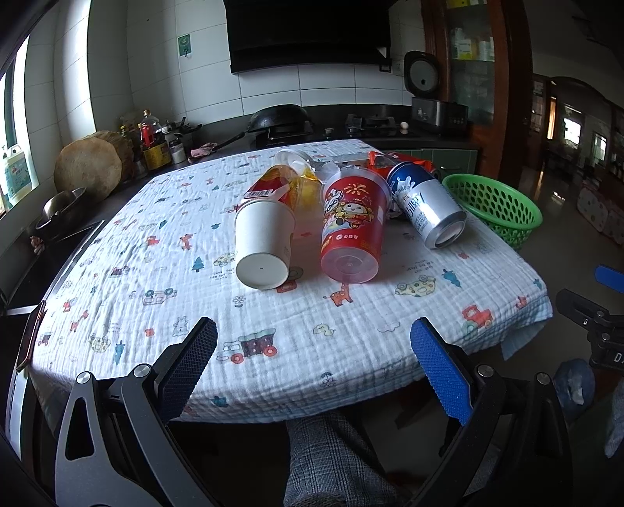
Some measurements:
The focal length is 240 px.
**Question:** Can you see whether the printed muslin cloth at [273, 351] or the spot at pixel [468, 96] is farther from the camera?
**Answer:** The farther one is the spot at pixel [468, 96].

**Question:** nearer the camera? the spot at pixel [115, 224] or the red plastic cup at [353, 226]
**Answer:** It looks like the red plastic cup at [353, 226] is nearer.

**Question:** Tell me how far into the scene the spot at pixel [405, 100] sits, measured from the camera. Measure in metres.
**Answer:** Somewhere near 1.249 m.

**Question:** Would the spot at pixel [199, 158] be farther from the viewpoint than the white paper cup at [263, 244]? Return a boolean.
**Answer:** true

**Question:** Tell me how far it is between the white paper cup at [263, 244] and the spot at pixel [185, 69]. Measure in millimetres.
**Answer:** They're about 1361 mm apart.

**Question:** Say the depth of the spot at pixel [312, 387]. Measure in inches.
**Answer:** It's about 6.7 in away.

